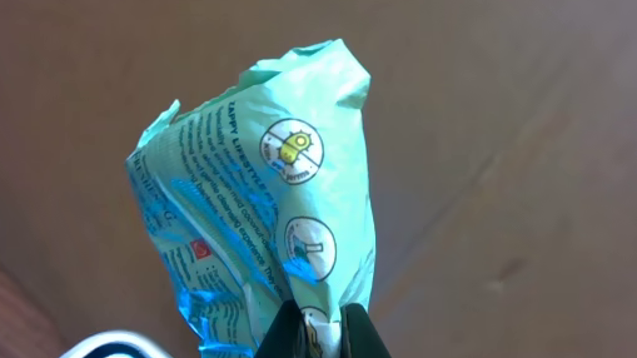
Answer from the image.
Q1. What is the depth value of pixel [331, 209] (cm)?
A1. About 8.1 centimetres

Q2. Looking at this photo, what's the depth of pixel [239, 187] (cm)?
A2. About 8.8 centimetres

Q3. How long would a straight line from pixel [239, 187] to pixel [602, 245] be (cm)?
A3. About 18.1 centimetres

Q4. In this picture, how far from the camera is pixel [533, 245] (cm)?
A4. About 19.4 centimetres

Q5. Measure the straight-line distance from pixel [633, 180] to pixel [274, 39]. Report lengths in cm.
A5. About 19.7 centimetres

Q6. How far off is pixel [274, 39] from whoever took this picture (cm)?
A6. About 23.7 centimetres

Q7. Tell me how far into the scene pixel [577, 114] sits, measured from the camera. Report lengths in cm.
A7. About 18.4 centimetres

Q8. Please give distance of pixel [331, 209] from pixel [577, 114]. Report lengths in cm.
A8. About 16.2 centimetres

